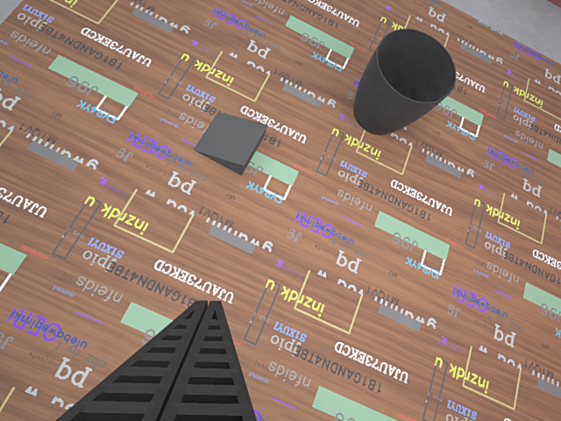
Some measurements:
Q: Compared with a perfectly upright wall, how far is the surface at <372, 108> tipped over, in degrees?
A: 7
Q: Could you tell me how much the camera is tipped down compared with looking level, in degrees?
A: 71
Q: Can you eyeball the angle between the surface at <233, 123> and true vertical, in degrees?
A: 65
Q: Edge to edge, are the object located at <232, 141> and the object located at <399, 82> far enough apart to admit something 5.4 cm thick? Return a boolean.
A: true
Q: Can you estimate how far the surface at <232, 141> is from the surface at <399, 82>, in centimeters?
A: 23.0
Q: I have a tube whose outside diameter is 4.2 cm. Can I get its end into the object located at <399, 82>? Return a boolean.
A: true
